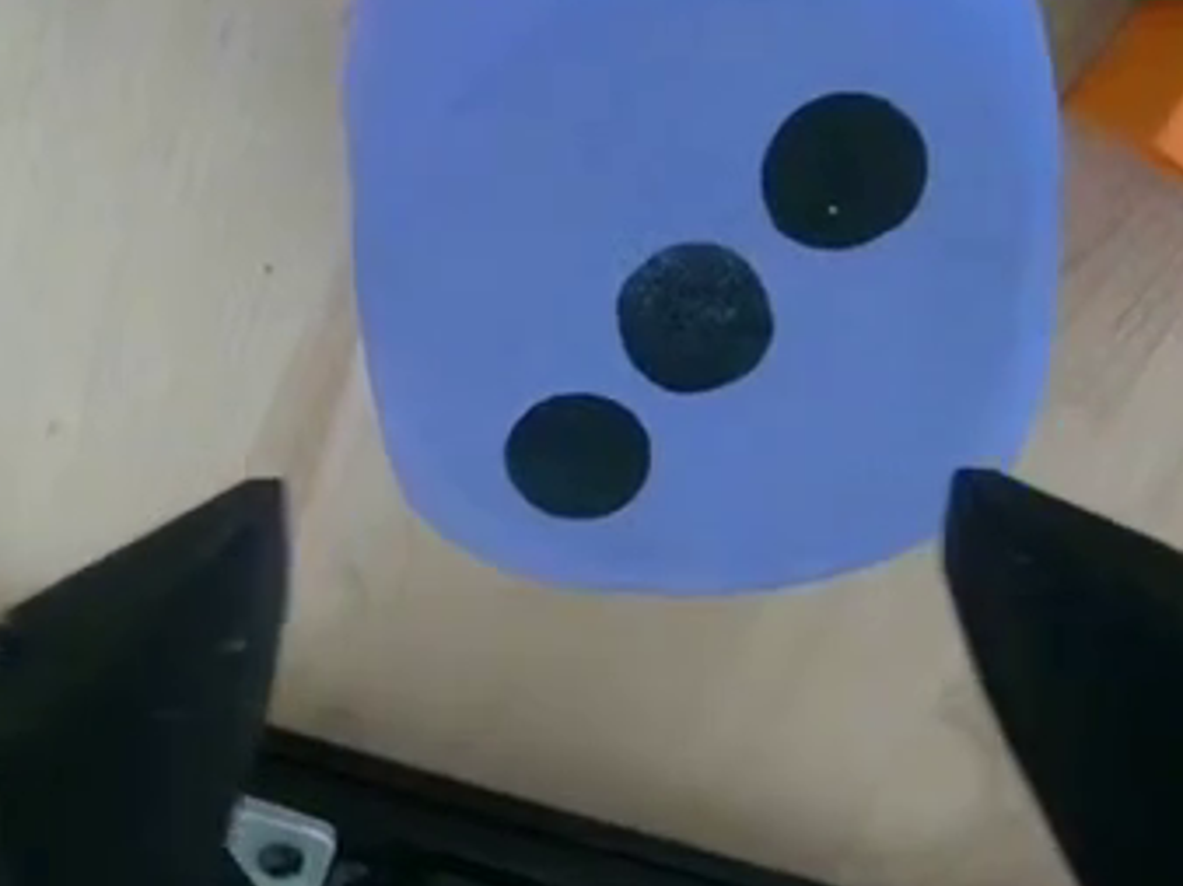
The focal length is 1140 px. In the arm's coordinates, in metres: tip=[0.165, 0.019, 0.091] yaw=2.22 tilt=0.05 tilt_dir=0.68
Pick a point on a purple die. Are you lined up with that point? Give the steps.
Purple die: pixel (701, 229)
Spot straight below the gripper: (596, 417)
Error right in the picture ≈ 0.010 m
Error up in the picture ≈ 0.021 m
Picture right, in the arm's axes = (cos(yaw), sin(yaw)) = (cos(2.22), sin(2.22)) = (-0.605, 0.797)
Picture up, in the arm's axes = (-sin(yaw), cos(yaw)) = (-0.797, -0.605)
Move = error right × picture right + error up × picture up = 0.010 × (-0.605, 0.797) + 0.021 × (-0.797, -0.605) = (-0.023, -0.005) m
New position = tip + move = (0.165, 0.019) + (-0.023, -0.005) = (0.142, 0.014) m
Distance to move = √((-0.023)² + (-0.005)²) = 0.024 m
Lined up (within 0.02 m)? 0.024 ≥ 0.02, so no
